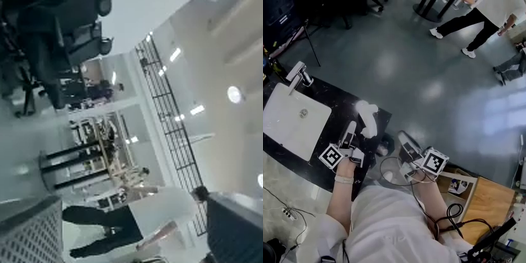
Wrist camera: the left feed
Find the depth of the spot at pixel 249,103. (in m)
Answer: 6.376 m
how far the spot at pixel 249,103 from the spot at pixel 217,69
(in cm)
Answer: 189.1 cm
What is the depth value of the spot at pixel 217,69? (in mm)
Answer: 7060 mm
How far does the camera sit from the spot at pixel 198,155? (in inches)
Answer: 268.8 in
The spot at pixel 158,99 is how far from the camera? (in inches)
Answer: 270.9 in
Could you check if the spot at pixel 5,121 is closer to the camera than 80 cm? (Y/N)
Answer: N
